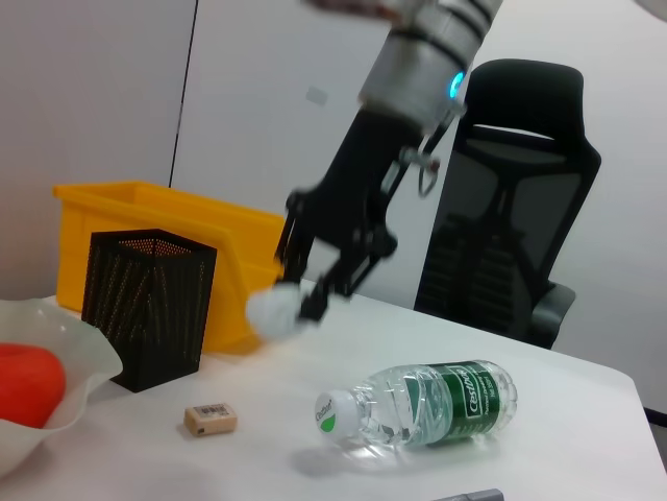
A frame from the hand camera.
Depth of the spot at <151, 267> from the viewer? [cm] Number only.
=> 46.6
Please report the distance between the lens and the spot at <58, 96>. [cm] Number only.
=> 68.0
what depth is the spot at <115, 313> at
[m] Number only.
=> 0.490
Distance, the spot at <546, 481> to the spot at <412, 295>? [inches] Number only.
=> 18.1
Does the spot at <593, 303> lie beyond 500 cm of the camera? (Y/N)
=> N
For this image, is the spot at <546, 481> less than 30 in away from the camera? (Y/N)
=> Y
